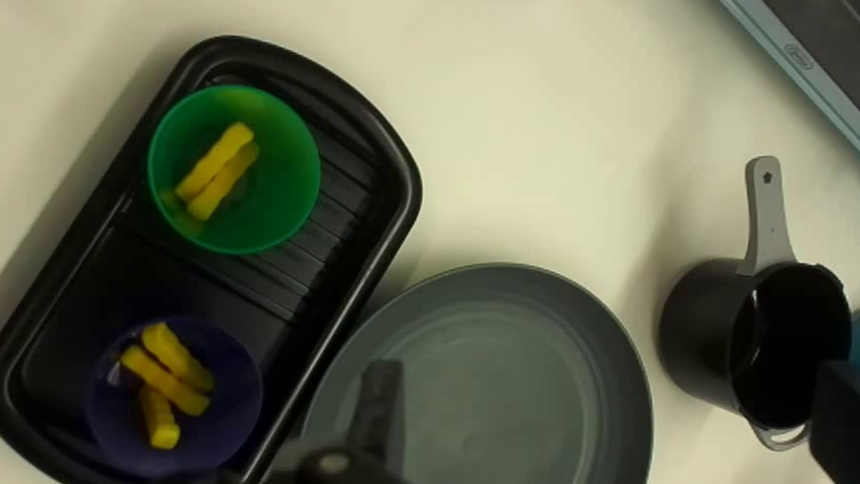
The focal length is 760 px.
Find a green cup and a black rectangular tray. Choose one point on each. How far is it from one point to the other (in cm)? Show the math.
Green cup: pixel (259, 216), depth ≈ 39.6 cm
Black rectangular tray: pixel (126, 275), depth ≈ 41.3 cm
Gap across the image ≈ 8.3 cm
Depth gap = 41.3 - 39.6 = 1.7 cm
Total distance = sqrt(gap across the image^2 + depth gap^2) = sqrt(8.3^2 + 1.7^2) = 8.5 cm
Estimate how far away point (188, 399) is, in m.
0.408
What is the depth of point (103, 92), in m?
0.400
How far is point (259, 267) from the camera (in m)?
0.442
